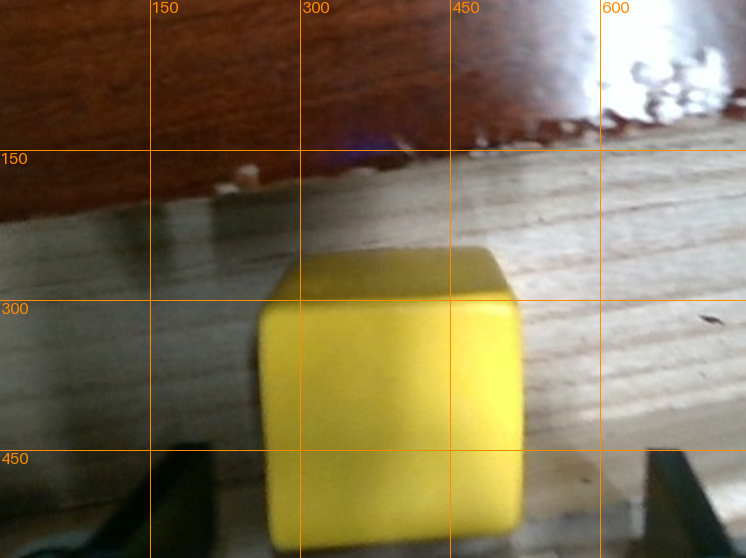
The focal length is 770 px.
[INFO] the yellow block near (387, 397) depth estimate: 0.15 m.
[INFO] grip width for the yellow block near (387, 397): 0.05 m.
